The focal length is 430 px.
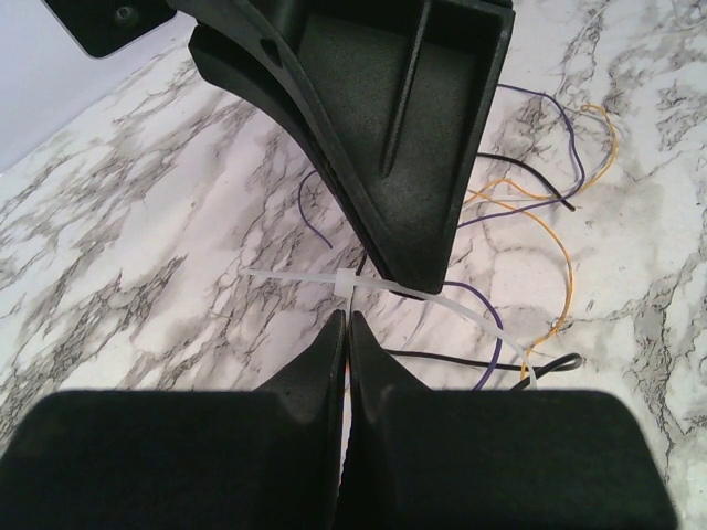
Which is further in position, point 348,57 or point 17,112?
point 17,112

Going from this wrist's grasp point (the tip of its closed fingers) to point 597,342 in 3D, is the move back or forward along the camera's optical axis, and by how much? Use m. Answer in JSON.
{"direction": "forward", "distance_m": 0.071}

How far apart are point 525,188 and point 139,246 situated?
29.9cm

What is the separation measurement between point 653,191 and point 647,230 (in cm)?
3.2

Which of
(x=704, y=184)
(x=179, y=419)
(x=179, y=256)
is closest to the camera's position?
(x=179, y=419)

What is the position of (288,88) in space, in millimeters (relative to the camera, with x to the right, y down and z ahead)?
(-18, -51, 123)

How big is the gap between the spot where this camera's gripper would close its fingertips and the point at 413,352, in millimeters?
105

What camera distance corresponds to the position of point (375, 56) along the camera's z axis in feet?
0.404

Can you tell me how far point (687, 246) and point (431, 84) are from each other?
20.4 cm

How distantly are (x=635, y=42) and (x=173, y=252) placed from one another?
0.407 m

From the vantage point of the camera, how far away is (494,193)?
0.293 metres

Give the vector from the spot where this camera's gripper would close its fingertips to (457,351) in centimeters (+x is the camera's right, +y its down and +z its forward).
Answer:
(6.3, 2.9, 8.7)

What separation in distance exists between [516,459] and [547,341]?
8.60 inches

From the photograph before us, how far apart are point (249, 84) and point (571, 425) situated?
15.0 centimetres

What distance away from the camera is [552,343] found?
22.6cm

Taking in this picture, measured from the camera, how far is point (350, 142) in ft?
0.401

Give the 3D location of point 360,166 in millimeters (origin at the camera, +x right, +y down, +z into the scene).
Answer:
(2, -28, 122)

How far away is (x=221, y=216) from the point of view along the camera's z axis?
1.143 ft

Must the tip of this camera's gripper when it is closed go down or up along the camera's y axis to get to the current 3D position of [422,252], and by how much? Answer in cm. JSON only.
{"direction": "up", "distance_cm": 2.2}

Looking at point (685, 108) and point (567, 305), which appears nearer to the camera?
point (567, 305)

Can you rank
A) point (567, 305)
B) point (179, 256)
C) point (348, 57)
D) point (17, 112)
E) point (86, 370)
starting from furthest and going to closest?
point (17, 112) → point (179, 256) → point (86, 370) → point (567, 305) → point (348, 57)

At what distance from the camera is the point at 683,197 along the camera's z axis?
0.256 m

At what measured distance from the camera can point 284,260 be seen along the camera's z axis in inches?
12.04

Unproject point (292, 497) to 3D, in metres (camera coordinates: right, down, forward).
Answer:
(-0.006, 0.024, 0.046)

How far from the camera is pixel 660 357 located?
210 mm

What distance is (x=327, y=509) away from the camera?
0.224 feet
